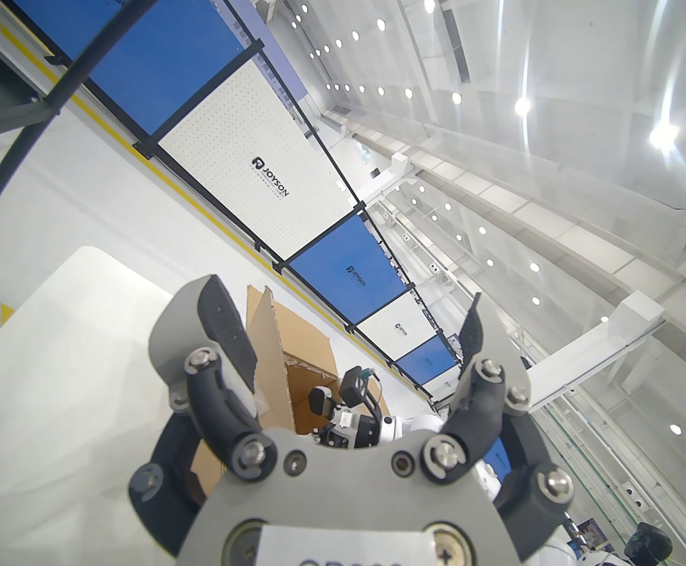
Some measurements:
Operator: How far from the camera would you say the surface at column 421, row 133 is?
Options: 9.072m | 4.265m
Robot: 9.072m
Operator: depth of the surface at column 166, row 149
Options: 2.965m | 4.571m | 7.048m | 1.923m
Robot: 1.923m
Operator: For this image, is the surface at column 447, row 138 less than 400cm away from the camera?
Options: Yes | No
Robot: No
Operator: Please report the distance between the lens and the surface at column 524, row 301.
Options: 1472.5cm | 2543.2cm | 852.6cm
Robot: 852.6cm
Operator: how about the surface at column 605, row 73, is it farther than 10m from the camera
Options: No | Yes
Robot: No
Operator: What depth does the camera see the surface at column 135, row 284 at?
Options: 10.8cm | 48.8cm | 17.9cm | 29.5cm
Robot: 48.8cm
